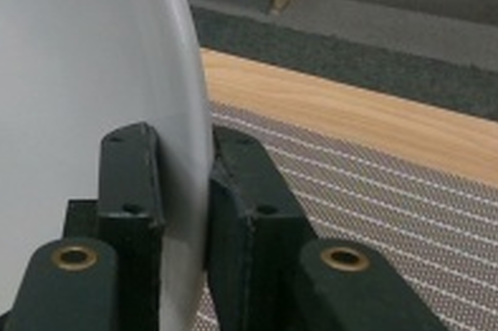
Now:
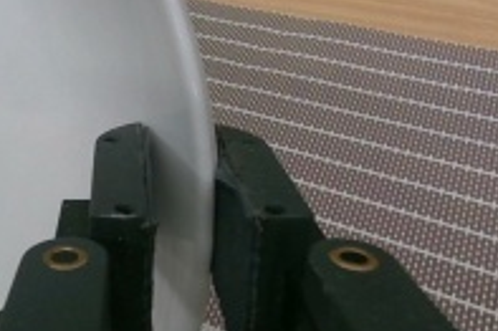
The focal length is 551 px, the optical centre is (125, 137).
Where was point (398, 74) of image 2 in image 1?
[397, 189]
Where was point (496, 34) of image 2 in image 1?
[477, 167]
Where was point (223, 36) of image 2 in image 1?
[260, 141]
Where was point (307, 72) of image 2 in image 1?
[325, 178]
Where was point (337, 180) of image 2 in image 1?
hidden
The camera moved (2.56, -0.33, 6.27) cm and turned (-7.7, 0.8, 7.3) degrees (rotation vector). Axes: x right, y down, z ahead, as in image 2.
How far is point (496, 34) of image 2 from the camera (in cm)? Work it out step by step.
Match in image 1: (477, 167)
Lens distortion: small
Corrected for the turn = (477, 167) rotated by (7.7, -0.8, -7.3) degrees = (465, 49)
Disparity in x = 465 - 496 = -31 px
Pixels from centre = 465 - 125 = 340 px
Depth = (focal length * move right - pixels from centre * move ahead) / disparity = (551 * 2.56 - 340 * 6.27) / (-31) = (1410.56 - 2131.8) / (-31) = -721.24 / (-31) = 23.3 cm
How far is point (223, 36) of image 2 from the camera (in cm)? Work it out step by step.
Match in image 1: (260, 141)
Lens distortion: small
Corrected for the turn = (260, 141) rotated by (7.7, -0.8, -7.3) degrees = (248, 50)
Disparity in x = 248 - 223 = 25 px
Pixels from centre = 248 - 125 = 123 px
Depth = (focal length * move right - pixels from centre * move ahead) / disparity = (551 * 2.56 - 123 * 6.27) / 25 = (1410.56 - 771.21) / 25 = 639.35 / 25 = 25.6 cm
